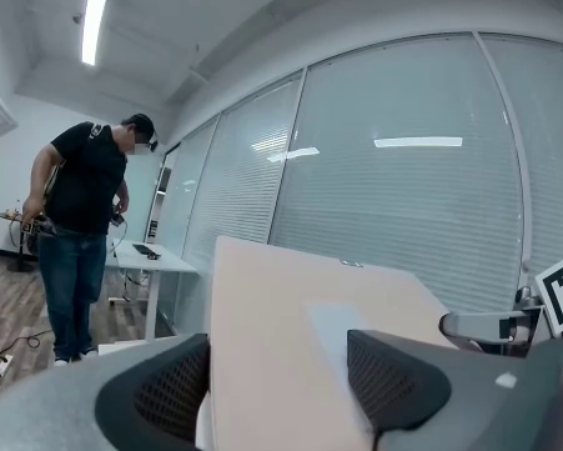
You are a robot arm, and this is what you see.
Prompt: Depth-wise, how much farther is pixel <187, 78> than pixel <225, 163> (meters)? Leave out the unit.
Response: 0.97

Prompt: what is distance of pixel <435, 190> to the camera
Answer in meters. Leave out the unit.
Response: 0.58

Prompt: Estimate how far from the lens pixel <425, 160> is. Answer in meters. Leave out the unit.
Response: 0.62

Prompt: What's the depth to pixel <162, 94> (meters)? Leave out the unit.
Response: 2.91

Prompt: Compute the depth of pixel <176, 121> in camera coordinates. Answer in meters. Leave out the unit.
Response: 3.20

